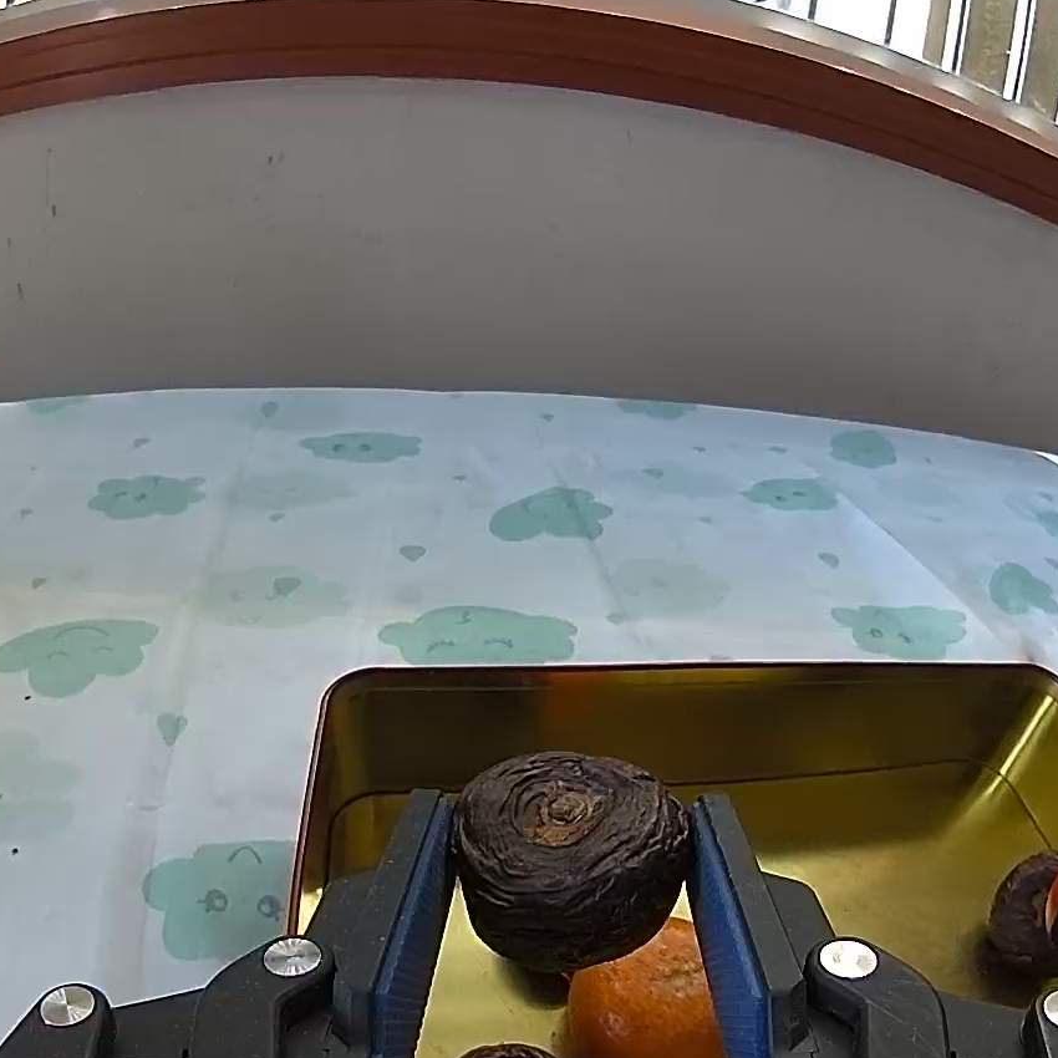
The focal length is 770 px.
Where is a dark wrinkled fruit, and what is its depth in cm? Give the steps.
Pixel: (566, 845)
Endpoints: (462, 882), (688, 833)
Size in pixels = √((688 - 462)² + (882 - 833)²) = 231 px
Actual size ≈ 3.5 cm
Distance = focal length · actual size / size in pixels = 770 · 3.5 / 231 = 11.7 cm
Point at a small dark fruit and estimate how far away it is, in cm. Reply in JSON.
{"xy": [1016, 924], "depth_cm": 17.9}
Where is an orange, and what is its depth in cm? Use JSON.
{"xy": [642, 1020], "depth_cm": 14.1}
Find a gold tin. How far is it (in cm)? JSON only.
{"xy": [891, 789], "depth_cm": 24.2}
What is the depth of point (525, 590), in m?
0.32
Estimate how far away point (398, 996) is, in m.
0.08
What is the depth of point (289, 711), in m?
0.24
